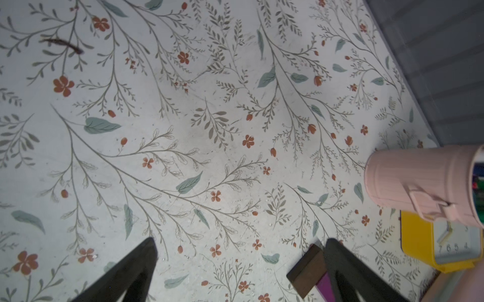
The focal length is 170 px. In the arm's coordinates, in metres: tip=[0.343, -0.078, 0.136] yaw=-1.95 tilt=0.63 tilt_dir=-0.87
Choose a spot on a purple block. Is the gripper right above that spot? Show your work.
Purple block: at (323, 285)
Going straight down, the gripper lands at: (209, 202)
Gap right in the image ≈ 0.155 m
Gap up in the image ≈ -0.114 m
Image right, in the arm's axes = (cos(yaw), sin(yaw)) = (cos(-1.95), sin(-1.95)) = (-0.370, -0.929)
Image up, in the arm's axes = (-sin(yaw), cos(yaw)) = (0.929, -0.370)
Move = gap right · image right + gap up · image up = 0.155 · (-0.370, -0.929) + (-0.114) · (0.929, -0.370) = (-0.163, -0.102) m
Goal = tip + move = (0.343, -0.078) + (-0.163, -0.102) = (0.180, -0.180) m
Length of the move = √((-0.163)² + (-0.102)²) = 0.192 m
Lined up (within 0.02 m)? 0.192 ≥ 0.02, so no
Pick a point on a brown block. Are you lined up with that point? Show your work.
Brown block: at (306, 273)
Going straight down, the gripper lands at: (209, 202)
Gap right in the image ≈ 0.128 m
Gap up in the image ≈ -0.093 m
Image right, in the arm's axes = (cos(yaw), sin(yaw)) = (cos(-1.95), sin(-1.95)) = (-0.370, -0.929)
Image up, in the arm's axes = (-sin(yaw), cos(yaw)) = (0.929, -0.370)
Move = gap right · image right + gap up · image up = 0.128 · (-0.370, -0.929) + (-0.093) · (0.929, -0.370) = (-0.134, -0.085) m
Goal = tip + move = (0.343, -0.078) + (-0.134, -0.085) = (0.209, -0.163) m
Length of the move = √((-0.134)² + (-0.085)²) = 0.159 m
Lined up (within 0.02 m)? 0.159 ≥ 0.02, so no
